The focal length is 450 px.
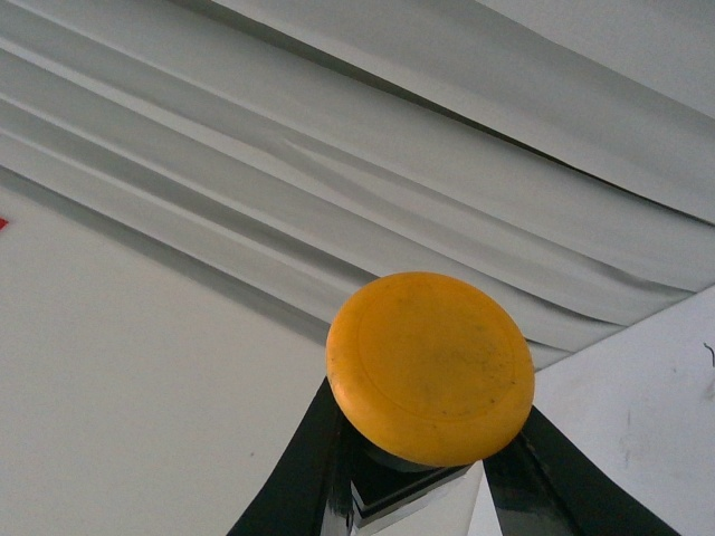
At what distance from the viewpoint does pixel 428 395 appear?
0.227 ft

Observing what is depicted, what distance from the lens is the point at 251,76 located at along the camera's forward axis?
1.460 feet

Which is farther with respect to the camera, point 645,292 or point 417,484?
point 645,292

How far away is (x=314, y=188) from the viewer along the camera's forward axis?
572 millimetres

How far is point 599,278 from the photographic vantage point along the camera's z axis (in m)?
0.545

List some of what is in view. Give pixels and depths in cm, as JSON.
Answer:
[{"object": "yellow button", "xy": [430, 367], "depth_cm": 7.2}]

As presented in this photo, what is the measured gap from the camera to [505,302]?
2.141 feet

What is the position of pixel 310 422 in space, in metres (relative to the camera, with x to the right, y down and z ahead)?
(-0.008, 0.026, 0.076)

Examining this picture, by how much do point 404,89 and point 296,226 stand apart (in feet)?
0.985

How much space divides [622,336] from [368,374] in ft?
2.207

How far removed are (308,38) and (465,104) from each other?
14.8 cm

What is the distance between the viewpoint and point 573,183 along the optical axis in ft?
1.424

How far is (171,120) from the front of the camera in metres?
0.554

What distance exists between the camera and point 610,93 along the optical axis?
0.352 m

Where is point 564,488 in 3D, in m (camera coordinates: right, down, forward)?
(0.030, 0.031, 0.064)

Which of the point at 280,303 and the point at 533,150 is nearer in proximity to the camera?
the point at 533,150

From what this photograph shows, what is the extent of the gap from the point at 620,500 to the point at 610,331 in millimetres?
668

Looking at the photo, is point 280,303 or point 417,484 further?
point 280,303
